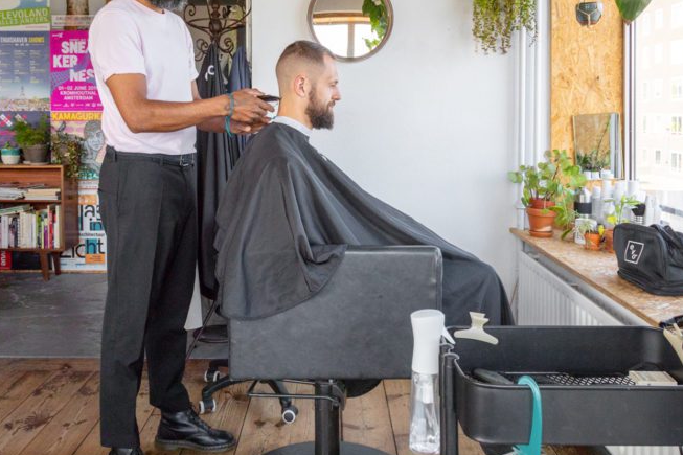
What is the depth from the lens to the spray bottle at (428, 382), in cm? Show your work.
Opposite edges: (431, 309), (429, 454)
Physical size across the view ~ 22.6 cm
Apparent size = sqrt((431 - 429)**2 + (454 - 309)**2) = 145 px
Focal length ~ 760 px
Distance from the camera = focal length * physical size / apparent size = 760 * 22.6 / 145 = 118.5 cm
